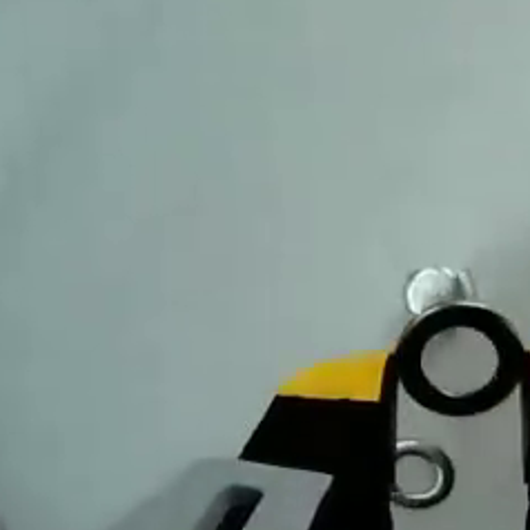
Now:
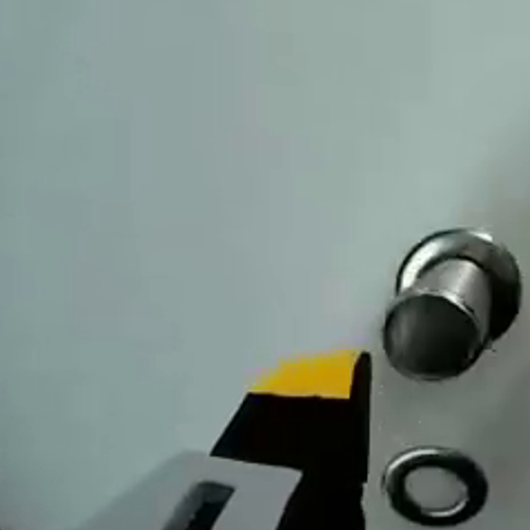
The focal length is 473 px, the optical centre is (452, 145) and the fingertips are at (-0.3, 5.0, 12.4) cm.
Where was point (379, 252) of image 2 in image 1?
[375, 286]
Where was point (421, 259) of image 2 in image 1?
[418, 291]
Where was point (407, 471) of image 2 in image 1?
[396, 460]
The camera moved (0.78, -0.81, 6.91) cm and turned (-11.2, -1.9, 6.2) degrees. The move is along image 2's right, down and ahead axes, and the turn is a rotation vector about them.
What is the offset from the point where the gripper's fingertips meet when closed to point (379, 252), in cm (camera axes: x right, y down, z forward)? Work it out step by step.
Same point in image 1: (375, 286)
Lens distortion: too large to triangulate
Estimated depth ≈ 15.0 cm
Right of the camera = (x - centre x) × depth / focal length = (379 - 452) × 15.0 / 473 = -2.3 cm
Down from the camera = (y - centre y) × depth / focal length = (252 - 145) × 15.0 / 473 = 3.4 cm
Offset = (right, down, depth) - fingertips = (-2.3, 3.4, 15.0) - (-0.3, 5.0, 12.4) = (-2.0, -1.6, 2.6) cm
If I closed now, would that point be between the fingertips? no
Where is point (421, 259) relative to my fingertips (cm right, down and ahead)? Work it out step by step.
Same point in image 1: (418, 291)
Lens distortion: too large to triangulate
Estimated depth ≈ 14.3 cm
Right of the camera = (x - centre x) × depth / focal length = (421 - 452) × 14.3 / 473 = -0.9 cm
Down from the camera = (y - centre y) × depth / focal length = (259 - 145) × 14.3 / 473 = 3.4 cm
Offset = (right, down, depth) - fingertips = (-0.9, 3.4, 14.3) - (-0.3, 5.0, 12.4) = (-0.6, -1.6, 1.9) cm
If I closed now, would that point be between the fingertips? no
